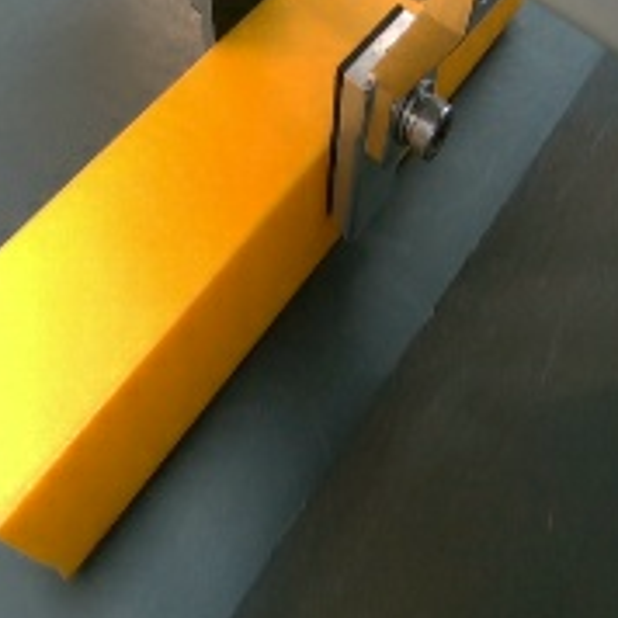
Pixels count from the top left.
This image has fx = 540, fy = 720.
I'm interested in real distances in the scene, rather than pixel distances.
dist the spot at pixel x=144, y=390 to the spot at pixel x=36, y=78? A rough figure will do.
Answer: 12 centimetres
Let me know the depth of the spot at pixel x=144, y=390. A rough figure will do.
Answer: 10 centimetres
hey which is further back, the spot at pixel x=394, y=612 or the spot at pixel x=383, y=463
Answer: the spot at pixel x=383, y=463
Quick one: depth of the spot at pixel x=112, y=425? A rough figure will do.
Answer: 10 centimetres
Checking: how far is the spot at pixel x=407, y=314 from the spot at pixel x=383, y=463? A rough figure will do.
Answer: 4 centimetres
